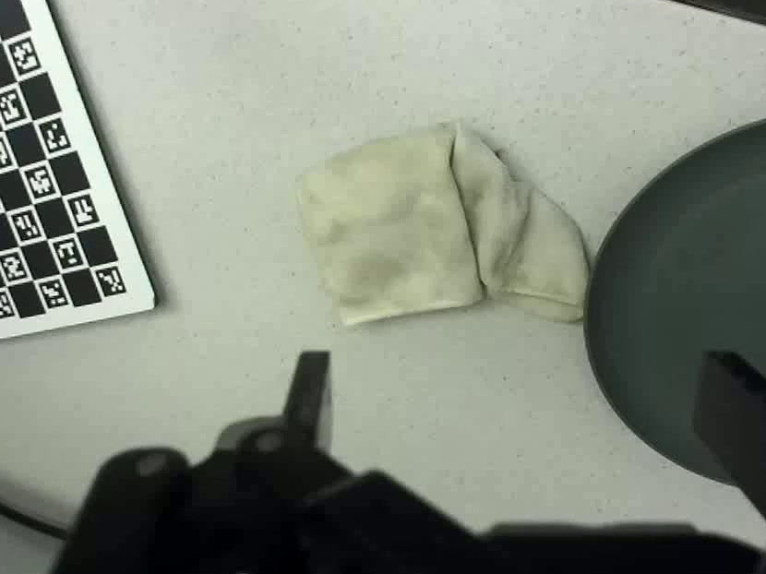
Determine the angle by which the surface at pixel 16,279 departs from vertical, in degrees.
87
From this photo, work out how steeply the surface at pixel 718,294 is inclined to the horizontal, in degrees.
3
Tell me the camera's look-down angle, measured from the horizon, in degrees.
63
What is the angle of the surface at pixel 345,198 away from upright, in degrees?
82
